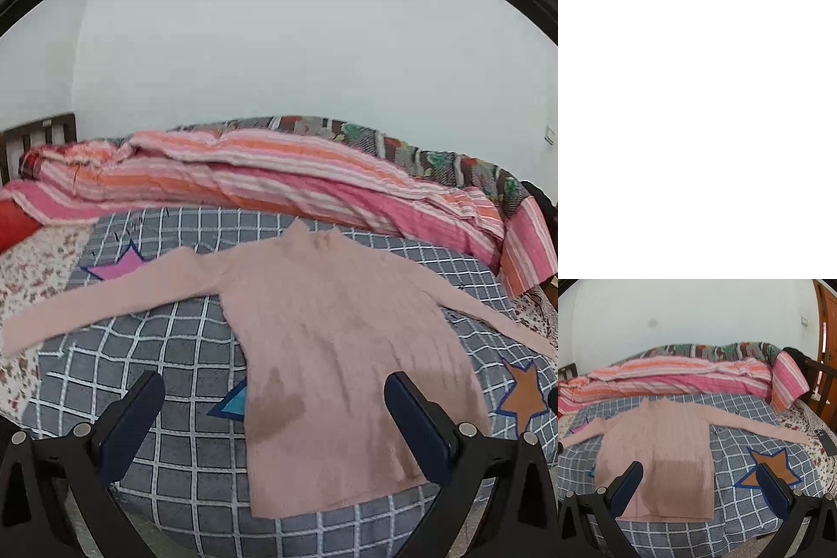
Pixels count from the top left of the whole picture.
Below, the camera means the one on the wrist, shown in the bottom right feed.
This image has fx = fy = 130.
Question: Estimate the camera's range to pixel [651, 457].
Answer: 30.0 cm

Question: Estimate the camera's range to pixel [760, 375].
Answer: 57.8 cm

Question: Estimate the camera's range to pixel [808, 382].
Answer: 51.3 cm

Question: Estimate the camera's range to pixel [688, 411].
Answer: 51.7 cm

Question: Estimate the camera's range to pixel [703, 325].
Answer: 68.1 cm

